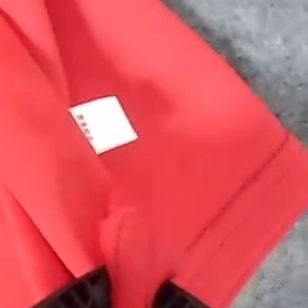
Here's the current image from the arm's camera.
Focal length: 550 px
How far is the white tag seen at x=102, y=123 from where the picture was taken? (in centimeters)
~18.0 cm
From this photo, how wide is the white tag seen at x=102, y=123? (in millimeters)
~15 mm
